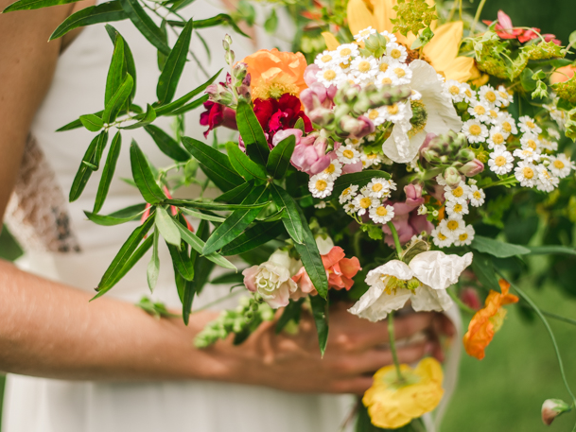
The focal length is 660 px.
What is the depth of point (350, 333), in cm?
57.9
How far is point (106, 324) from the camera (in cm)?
53.8
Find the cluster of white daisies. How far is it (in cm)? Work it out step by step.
Location: (501, 129)
Opposite edges: (447, 80), (559, 181)
Size in pixels = sqrt((559 - 447)**2 + (181 - 80)**2) = 151 px
True size ~ 9.4 cm
Distance = focal length * true size / size in pixels = 660 * 9.4 / 151 = 41.1 cm
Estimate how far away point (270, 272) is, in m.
0.409
